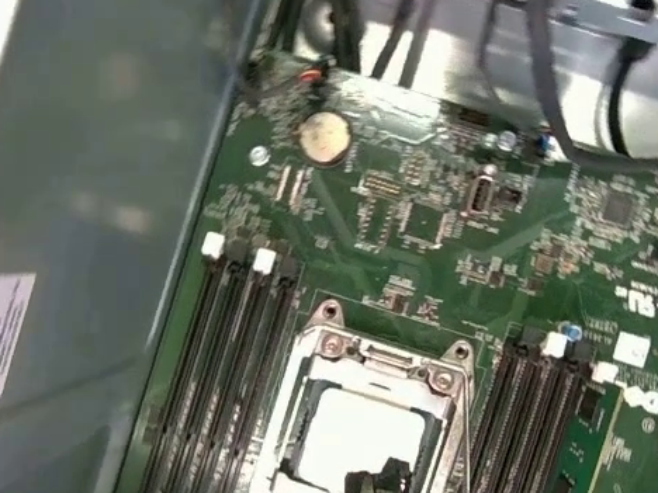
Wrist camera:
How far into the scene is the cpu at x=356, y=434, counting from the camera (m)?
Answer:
I'd say 0.219 metres.
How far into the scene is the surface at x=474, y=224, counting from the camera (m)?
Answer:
I'd say 0.230 metres.
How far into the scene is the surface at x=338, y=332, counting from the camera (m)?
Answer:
I'd say 0.225 metres.
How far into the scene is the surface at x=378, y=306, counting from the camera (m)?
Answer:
I'd say 0.229 metres.
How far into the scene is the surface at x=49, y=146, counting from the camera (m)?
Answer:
I'd say 0.120 metres.
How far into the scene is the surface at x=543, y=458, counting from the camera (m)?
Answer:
I'd say 0.220 metres.
